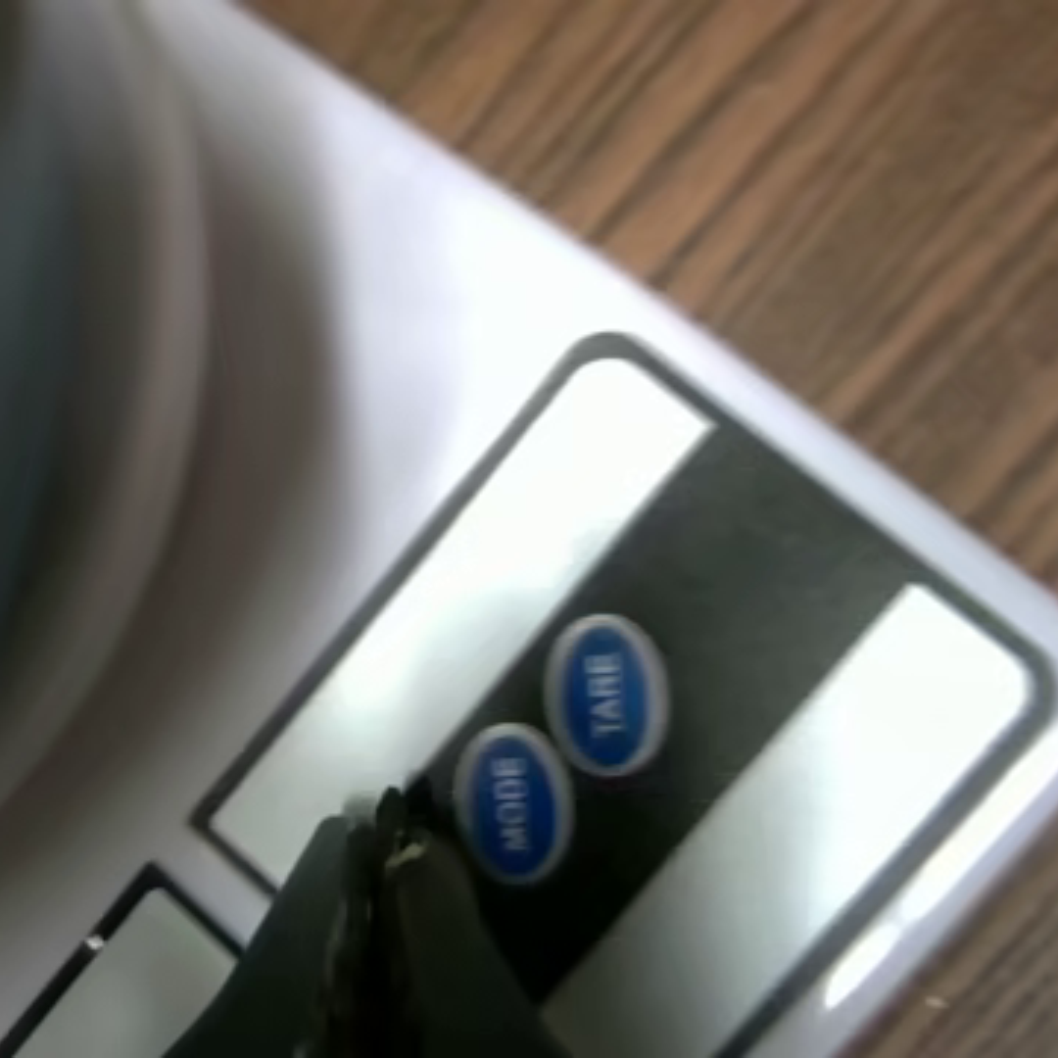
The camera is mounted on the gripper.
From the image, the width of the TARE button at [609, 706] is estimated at 1 centimetre.
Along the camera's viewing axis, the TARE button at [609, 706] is 9 centimetres out.
